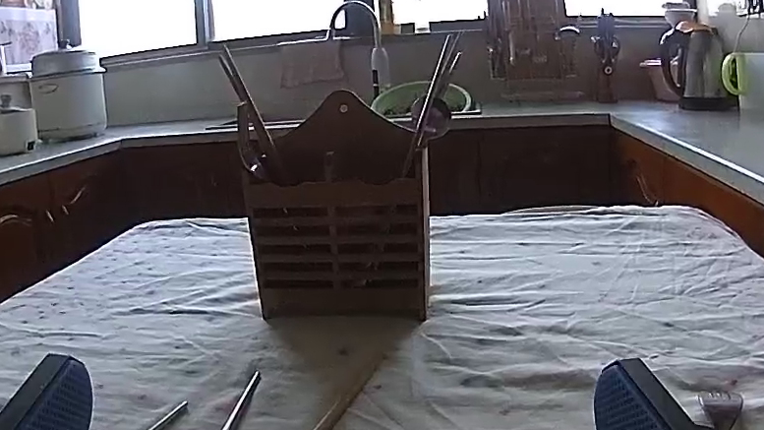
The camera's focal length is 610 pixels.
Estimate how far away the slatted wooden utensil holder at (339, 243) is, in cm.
49.9
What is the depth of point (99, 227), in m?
1.70
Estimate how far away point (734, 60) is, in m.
1.23
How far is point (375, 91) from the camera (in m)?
2.04
